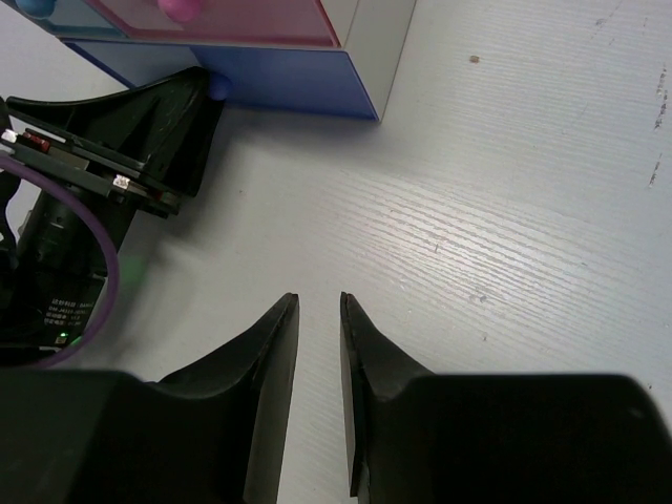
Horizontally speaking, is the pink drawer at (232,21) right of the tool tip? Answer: no
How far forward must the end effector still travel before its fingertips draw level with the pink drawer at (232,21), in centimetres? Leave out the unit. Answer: 14.7
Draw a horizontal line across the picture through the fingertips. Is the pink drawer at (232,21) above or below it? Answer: above
